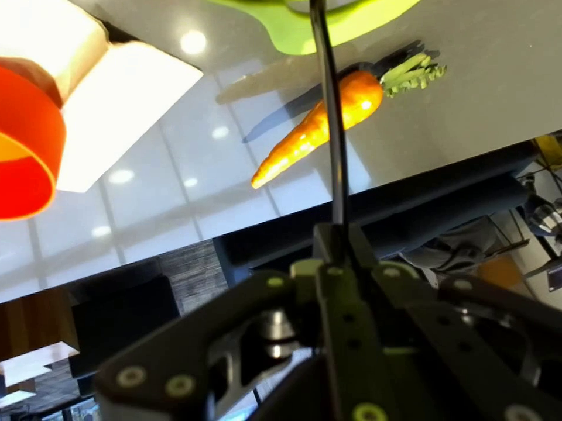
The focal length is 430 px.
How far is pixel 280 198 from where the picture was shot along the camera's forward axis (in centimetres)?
56.6

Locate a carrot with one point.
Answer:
(331, 123)

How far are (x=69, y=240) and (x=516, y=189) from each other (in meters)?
2.295

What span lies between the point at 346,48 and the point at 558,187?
14.078 ft

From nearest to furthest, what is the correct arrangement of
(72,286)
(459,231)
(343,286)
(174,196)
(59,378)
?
(343,286) < (174,196) < (459,231) < (72,286) < (59,378)

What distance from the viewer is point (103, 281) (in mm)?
2963

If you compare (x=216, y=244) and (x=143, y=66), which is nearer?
(x=143, y=66)

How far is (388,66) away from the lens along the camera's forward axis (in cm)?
39.6

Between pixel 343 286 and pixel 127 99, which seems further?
pixel 127 99

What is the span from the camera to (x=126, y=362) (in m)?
0.087

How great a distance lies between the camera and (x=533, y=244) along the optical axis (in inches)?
174.61

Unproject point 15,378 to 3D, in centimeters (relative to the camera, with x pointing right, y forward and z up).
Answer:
(-158.6, 250.5, -100.6)

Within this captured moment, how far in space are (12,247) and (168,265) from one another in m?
2.919

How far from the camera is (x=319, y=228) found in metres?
0.164

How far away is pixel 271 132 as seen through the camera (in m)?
0.414

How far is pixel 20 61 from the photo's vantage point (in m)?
0.235

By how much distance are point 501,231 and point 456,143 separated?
4498mm

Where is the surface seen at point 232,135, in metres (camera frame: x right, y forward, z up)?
(-0.045, 0.395, 0.069)
